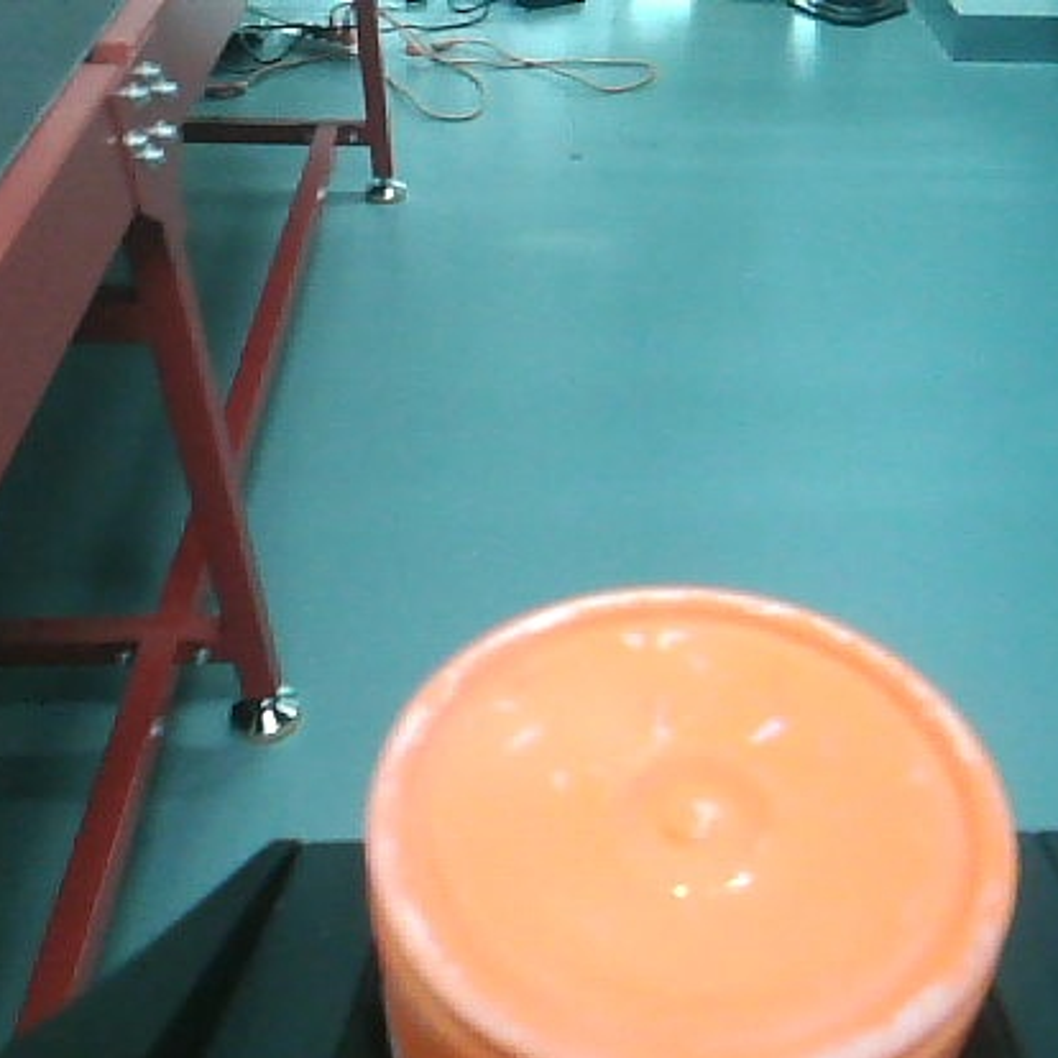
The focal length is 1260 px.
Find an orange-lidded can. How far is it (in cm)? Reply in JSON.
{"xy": [693, 816], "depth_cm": 10.0}
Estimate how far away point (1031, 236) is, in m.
2.364
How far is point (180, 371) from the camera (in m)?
1.132
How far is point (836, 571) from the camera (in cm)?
169.2
